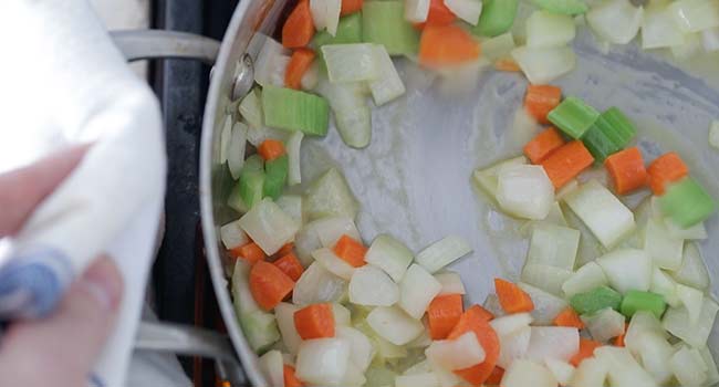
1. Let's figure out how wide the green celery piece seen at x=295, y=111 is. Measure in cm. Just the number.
1.0
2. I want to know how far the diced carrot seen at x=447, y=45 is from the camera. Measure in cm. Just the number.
41.3
